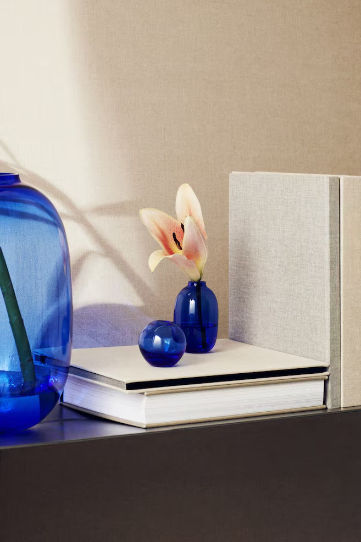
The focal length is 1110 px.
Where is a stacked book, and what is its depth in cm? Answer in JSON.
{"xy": [192, 385], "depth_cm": 120.8}
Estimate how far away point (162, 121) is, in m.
1.522
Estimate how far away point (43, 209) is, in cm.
118.4
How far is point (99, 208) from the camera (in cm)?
148.8
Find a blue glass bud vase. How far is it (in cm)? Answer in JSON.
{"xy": [197, 316], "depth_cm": 135.1}
